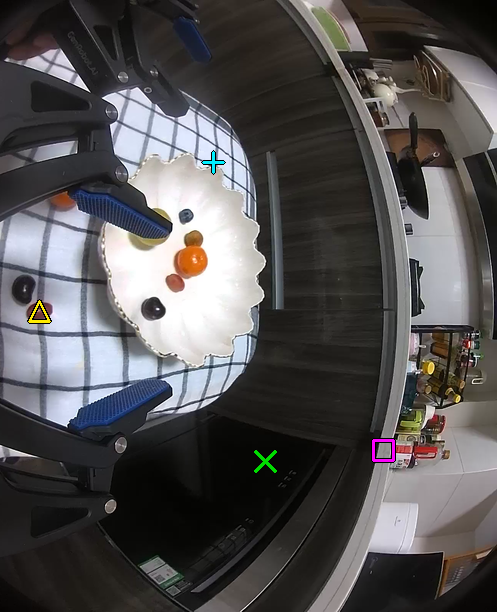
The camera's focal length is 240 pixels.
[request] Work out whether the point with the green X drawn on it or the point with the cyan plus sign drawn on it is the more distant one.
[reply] The point with the green X drawn on it
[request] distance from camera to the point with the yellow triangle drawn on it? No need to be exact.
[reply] 18 cm
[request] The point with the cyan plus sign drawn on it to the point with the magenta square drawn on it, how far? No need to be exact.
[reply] 79 cm
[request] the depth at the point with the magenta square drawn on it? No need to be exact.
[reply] 44 cm
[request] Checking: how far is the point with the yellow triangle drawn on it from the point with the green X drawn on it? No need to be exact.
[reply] 61 cm
